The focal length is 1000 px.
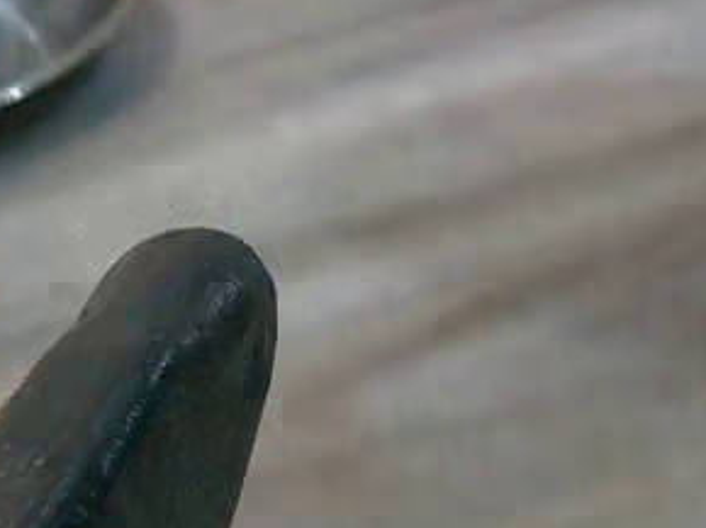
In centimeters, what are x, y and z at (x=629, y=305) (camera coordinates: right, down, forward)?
(6.0, 0.9, 21.1)

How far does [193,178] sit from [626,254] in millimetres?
129

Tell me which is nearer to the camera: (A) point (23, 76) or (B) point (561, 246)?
(B) point (561, 246)

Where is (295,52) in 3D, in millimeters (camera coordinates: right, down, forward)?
(-19, -73, 350)

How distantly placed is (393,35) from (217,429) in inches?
10.87

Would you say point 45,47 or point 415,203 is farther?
point 45,47

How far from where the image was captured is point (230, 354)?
9.0 centimetres

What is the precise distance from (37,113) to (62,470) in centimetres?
30.1

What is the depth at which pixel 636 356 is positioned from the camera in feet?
0.651

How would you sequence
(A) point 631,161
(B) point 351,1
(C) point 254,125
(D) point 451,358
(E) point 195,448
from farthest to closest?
(B) point 351,1, (C) point 254,125, (A) point 631,161, (D) point 451,358, (E) point 195,448

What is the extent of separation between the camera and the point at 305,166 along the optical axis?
287mm

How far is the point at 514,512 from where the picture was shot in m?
0.175

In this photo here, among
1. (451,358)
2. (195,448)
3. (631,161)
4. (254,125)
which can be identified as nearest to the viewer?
(195,448)

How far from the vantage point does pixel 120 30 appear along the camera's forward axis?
0.394 metres

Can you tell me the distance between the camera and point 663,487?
6.74 inches

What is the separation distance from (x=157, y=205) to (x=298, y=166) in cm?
4.0

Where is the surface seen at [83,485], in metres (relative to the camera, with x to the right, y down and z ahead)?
(-0.016, 0.014, 0.066)

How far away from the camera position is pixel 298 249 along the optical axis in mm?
254

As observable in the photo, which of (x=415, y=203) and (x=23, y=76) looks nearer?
(x=415, y=203)

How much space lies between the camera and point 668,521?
165 mm

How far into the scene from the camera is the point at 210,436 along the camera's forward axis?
85 mm

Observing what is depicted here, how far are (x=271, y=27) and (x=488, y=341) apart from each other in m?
0.198

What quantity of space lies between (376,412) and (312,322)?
1.38 inches
